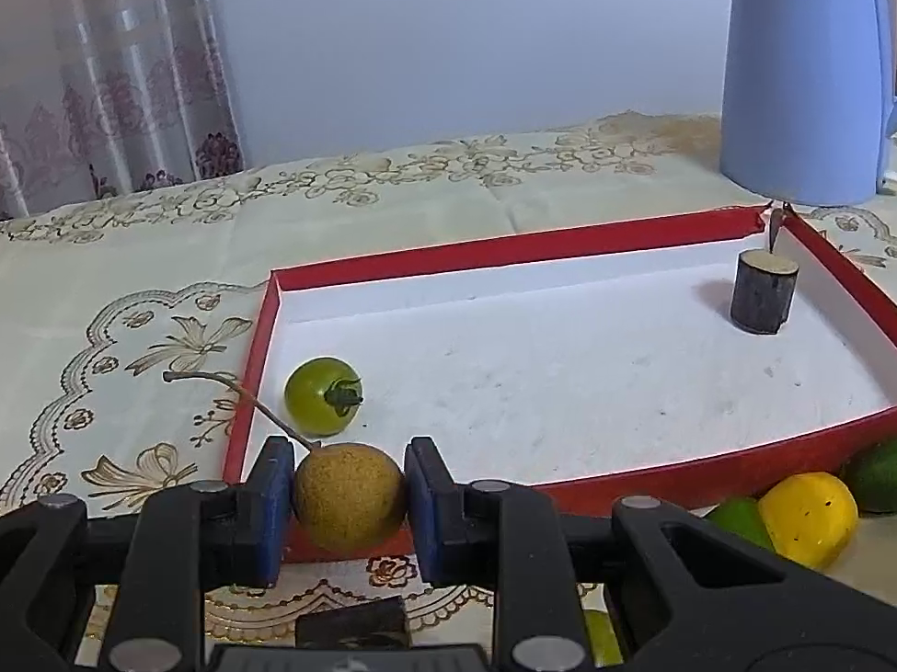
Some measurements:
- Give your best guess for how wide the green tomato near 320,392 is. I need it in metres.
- 0.035 m
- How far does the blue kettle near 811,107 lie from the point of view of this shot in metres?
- 0.421 m
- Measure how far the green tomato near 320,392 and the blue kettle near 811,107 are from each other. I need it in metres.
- 0.424 m
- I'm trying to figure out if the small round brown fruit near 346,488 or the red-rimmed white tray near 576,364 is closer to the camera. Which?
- the small round brown fruit
